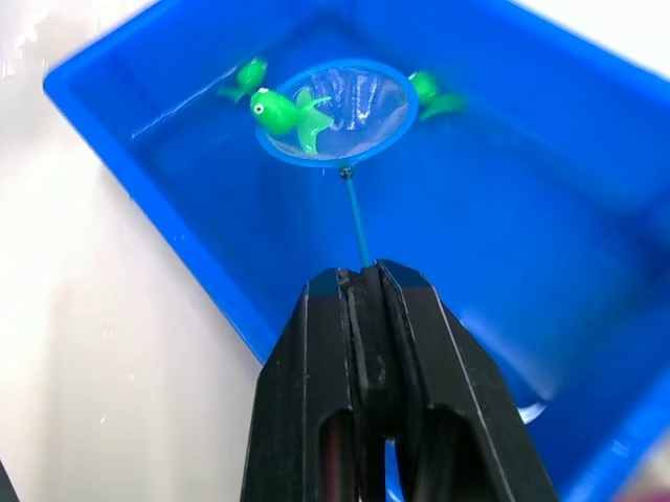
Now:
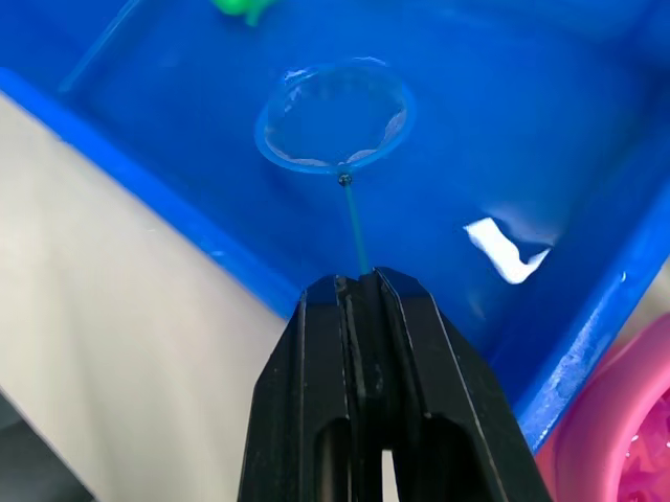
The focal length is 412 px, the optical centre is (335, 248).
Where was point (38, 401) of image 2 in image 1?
out of view
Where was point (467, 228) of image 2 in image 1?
hidden
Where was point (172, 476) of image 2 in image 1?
out of view
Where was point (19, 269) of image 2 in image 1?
out of view
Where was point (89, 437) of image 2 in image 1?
out of view
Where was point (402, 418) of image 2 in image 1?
on the gripper
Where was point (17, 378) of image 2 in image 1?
out of view
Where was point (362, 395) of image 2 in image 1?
on the gripper
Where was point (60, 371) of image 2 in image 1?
out of view
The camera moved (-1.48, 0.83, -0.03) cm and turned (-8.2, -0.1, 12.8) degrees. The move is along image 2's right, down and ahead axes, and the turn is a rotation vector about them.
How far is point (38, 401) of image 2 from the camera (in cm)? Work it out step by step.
Same point in image 1: out of view, so can't triangulate
Depth ~ 20.4 cm
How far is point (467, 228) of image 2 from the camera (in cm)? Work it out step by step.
Same point in image 1: hidden, so can't triangulate
Depth ~ 17.1 cm
